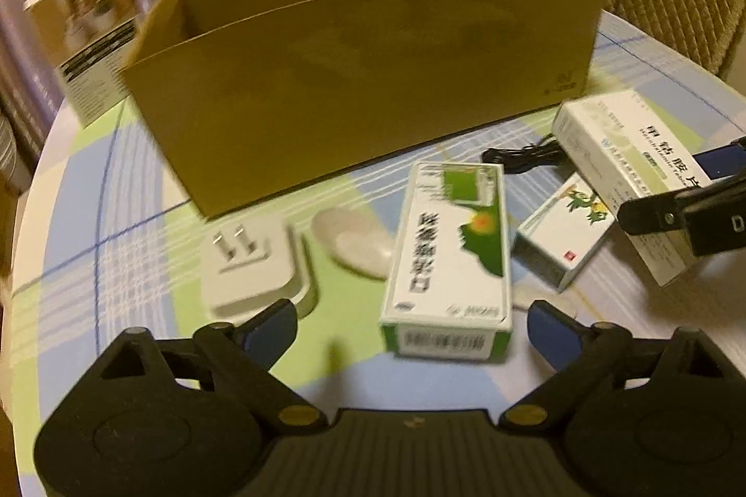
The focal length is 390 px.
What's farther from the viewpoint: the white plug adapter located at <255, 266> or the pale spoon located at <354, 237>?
The pale spoon.

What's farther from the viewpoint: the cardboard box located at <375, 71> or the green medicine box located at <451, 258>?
The cardboard box.

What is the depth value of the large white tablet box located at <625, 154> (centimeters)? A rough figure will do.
~20 centimeters.

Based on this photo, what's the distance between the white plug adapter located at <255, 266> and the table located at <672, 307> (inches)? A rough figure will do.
~9 inches.

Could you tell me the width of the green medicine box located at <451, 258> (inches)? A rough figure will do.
~2 inches.

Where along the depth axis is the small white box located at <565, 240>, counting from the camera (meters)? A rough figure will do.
~0.19 meters.

